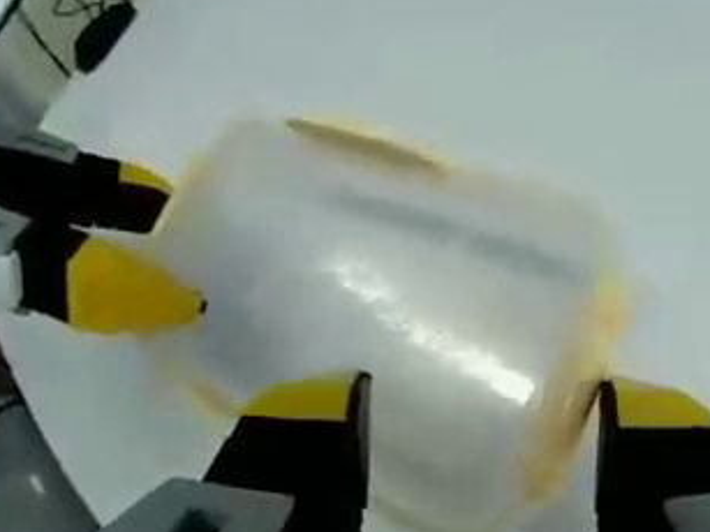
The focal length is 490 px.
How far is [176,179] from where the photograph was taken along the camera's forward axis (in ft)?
1.07

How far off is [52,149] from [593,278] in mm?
246

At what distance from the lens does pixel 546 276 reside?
0.20m

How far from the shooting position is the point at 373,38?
0.959 ft

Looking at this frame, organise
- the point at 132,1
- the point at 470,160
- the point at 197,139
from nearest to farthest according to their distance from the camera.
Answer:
the point at 470,160 < the point at 197,139 < the point at 132,1

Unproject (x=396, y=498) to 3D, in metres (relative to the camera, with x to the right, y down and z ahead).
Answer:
(0.012, 0.100, 0.192)

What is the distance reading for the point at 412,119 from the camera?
0.834 ft

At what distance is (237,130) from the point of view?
12.41 inches

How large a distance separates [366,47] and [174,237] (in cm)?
17.5

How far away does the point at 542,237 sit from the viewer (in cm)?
20.3

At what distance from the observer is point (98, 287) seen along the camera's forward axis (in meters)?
0.14

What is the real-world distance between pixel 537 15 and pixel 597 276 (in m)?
0.16

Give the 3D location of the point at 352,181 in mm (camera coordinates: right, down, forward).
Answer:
(-1, -44, 254)

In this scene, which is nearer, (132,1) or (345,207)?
(345,207)

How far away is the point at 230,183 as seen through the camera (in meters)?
0.30

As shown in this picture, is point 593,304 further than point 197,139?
No

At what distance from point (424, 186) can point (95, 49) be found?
0.47 meters

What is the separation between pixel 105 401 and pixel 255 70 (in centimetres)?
25.5

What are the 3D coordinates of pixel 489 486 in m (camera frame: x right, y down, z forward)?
(0.048, 0.091, 0.179)

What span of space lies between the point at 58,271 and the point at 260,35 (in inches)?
10.93

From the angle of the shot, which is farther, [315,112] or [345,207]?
[315,112]

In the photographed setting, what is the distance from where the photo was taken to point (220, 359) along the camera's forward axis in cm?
25.6

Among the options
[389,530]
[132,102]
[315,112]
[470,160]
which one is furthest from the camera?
[132,102]
